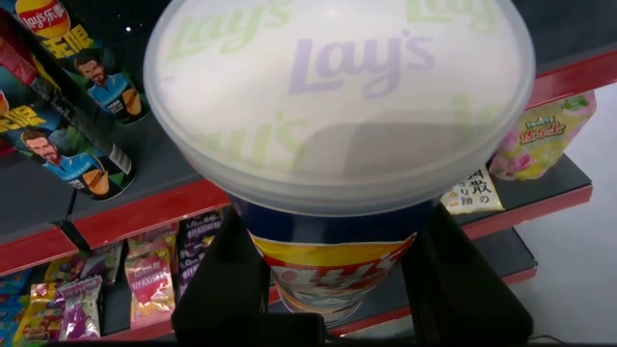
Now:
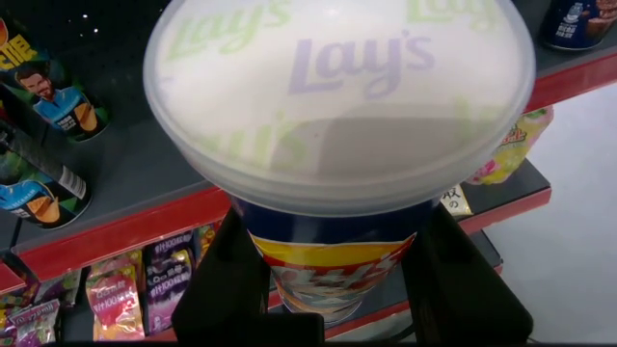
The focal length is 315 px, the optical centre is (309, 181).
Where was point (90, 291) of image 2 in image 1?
[128, 270]
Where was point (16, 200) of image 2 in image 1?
[74, 172]
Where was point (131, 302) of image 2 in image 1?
[165, 282]
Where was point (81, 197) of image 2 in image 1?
[127, 172]
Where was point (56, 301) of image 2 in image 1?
[99, 277]
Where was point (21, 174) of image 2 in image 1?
[79, 148]
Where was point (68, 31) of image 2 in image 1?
[118, 24]
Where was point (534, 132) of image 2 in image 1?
[575, 125]
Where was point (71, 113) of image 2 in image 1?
[120, 97]
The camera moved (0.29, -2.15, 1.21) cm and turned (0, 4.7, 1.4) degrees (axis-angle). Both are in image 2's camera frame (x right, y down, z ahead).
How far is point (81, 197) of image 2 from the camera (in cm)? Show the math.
Same point in image 1: (127, 172)
Lens distortion: small
Corrected for the turn = (127, 172) rotated by (0, -4.7, -1.4) degrees = (91, 177)
Shift in y = 177 - 197 = -20 px
Pixels from centre = 177 - 181 = -4 px
Depth = (focal length * move down - pixels from centre * move ahead) / shift = (315 * (-2.15) - (-4) * 1.21) / (-20) = (-677.25 - (-4.84)) / (-20) = -672.41 / (-20) = 33.6 cm
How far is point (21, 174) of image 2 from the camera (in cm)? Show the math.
Same point in image 1: (79, 148)
Lens distortion: small
Corrected for the turn = (79, 148) rotated by (0, -4.7, -1.4) degrees = (36, 152)
Shift in y = 152 - 174 = -22 px
Pixels from centre = 152 - 181 = -29 px
Depth = (focal length * move down - pixels from centre * move ahead) / shift = (315 * (-2.15) - (-29) * 1.21) / (-22) = (-677.25 - (-35.09)) / (-22) = -642.16 / (-22) = 29.2 cm
